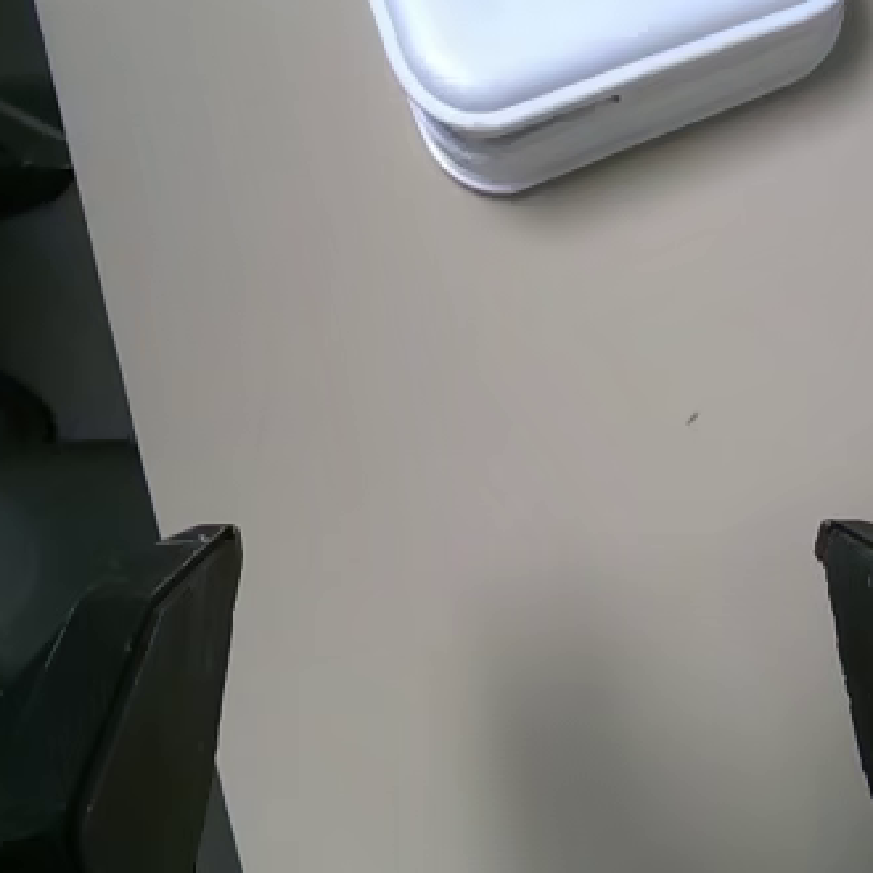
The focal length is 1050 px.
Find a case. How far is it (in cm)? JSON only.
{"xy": [570, 14], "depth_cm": 18.4}
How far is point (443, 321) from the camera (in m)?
0.207
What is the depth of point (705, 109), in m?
0.199
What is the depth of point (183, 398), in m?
0.218
